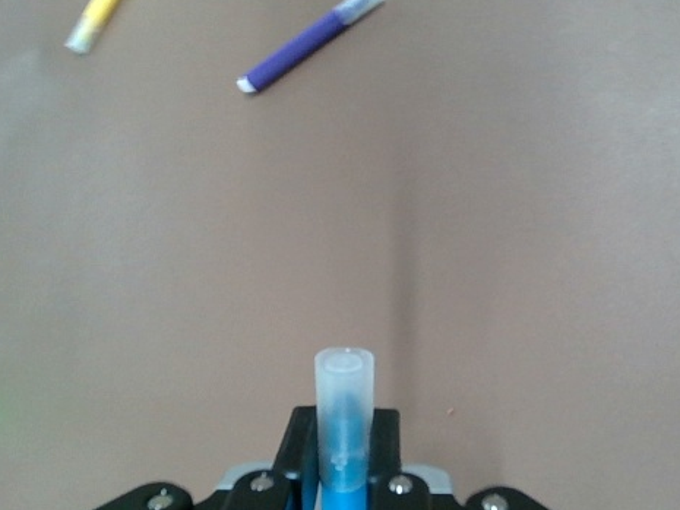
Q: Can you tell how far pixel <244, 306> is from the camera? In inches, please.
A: 16.7 inches
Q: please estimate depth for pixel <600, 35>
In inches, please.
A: 13.6 inches
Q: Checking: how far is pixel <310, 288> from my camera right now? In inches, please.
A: 15.8 inches
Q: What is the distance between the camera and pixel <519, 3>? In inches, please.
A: 14.8 inches
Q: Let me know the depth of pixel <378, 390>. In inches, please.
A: 14.3 inches
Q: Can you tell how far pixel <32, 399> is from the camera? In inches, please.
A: 19.8 inches
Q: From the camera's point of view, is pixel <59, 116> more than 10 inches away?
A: yes
